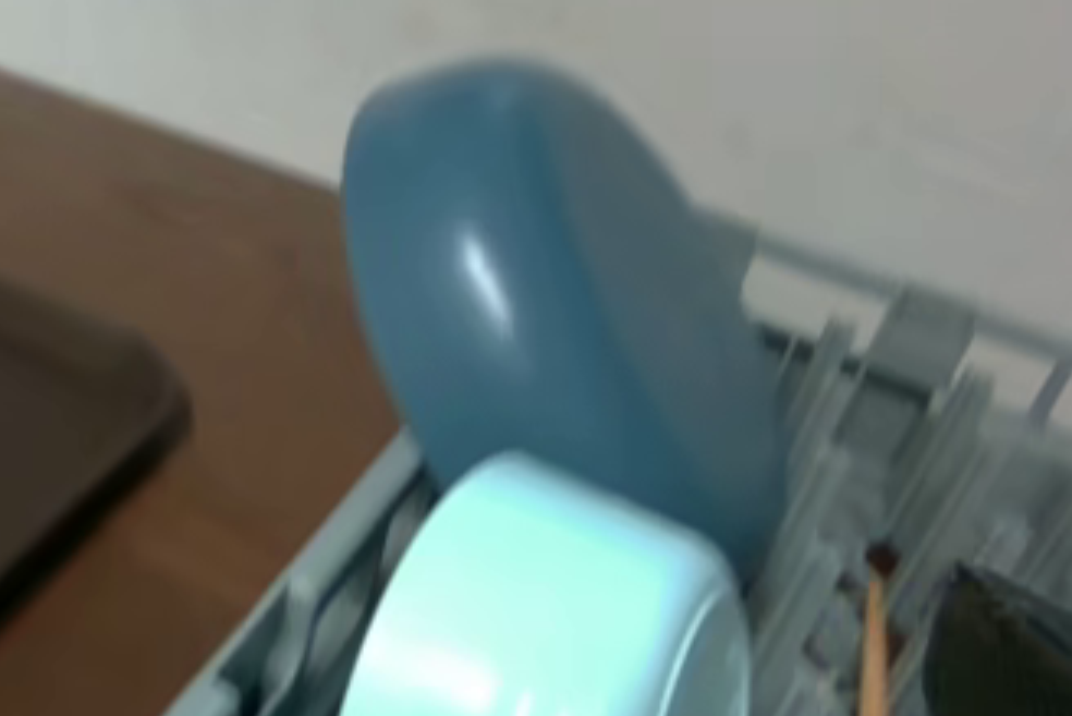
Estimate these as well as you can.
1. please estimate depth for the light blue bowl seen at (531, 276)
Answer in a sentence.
The camera depth at the light blue bowl seen at (531, 276) is 27 cm.
